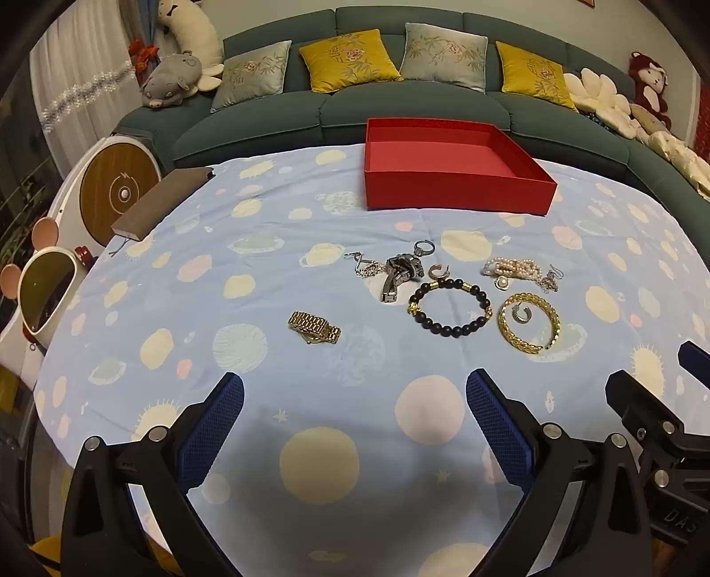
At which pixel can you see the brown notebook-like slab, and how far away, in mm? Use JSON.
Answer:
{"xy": [159, 201], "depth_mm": 388}

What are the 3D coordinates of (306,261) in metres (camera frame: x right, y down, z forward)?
(-0.049, -0.035, 0.263)

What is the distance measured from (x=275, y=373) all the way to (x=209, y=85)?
159.4cm

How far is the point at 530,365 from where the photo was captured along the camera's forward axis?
17.5 centimetres

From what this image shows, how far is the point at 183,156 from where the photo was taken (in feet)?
2.97

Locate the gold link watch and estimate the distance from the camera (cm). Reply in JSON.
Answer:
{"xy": [313, 327], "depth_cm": 20.0}

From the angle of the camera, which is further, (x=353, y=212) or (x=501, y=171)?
(x=501, y=171)

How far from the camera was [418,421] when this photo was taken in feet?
0.53

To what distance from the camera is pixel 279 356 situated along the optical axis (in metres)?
0.20

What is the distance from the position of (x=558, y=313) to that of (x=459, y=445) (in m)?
0.15

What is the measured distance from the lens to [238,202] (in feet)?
1.18

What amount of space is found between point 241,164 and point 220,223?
212 millimetres

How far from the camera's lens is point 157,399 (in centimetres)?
17.9

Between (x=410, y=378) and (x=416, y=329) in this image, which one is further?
(x=416, y=329)

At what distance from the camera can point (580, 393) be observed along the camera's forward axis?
15.1cm

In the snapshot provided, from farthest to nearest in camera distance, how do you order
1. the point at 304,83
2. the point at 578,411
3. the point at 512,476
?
the point at 304,83
the point at 578,411
the point at 512,476

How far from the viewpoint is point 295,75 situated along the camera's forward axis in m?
1.03

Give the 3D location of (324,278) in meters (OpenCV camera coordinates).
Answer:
(-0.029, -0.018, 0.248)

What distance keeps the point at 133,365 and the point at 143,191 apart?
1.07 metres
